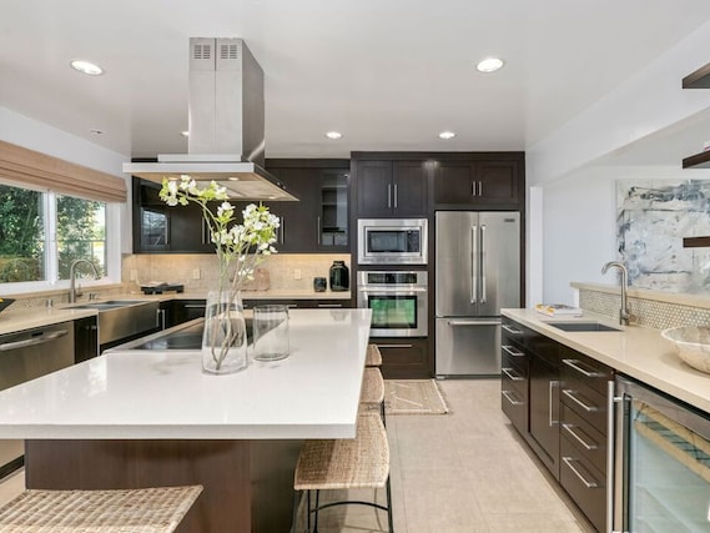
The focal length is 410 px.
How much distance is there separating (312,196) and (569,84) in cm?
282

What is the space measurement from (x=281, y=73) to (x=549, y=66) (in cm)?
157

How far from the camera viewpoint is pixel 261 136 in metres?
2.44

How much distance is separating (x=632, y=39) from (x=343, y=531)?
282cm

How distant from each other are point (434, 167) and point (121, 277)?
11.7ft

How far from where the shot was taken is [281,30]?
6.63 feet

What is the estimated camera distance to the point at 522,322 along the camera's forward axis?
276cm

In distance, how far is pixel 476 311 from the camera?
4.32 metres

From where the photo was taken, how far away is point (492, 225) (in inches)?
170

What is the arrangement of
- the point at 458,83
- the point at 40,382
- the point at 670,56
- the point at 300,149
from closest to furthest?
the point at 40,382, the point at 670,56, the point at 458,83, the point at 300,149

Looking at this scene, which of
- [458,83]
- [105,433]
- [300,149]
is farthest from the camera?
[300,149]

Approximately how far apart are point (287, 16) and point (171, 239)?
11.2 feet

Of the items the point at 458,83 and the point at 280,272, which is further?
the point at 280,272

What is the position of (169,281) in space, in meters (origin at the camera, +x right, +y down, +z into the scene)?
(-2.19, 0.18, 4.96)

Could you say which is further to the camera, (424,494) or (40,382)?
(424,494)

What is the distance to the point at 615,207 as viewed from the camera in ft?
14.4

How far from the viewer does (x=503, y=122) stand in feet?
11.2

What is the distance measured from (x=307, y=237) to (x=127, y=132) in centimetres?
196

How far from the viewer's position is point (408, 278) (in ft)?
14.4

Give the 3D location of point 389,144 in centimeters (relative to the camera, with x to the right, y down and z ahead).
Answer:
(35, -121, 410)

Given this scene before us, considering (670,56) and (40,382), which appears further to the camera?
(670,56)

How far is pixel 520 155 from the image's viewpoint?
435 cm

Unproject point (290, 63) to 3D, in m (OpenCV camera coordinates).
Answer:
(-0.36, -1.15, 2.35)
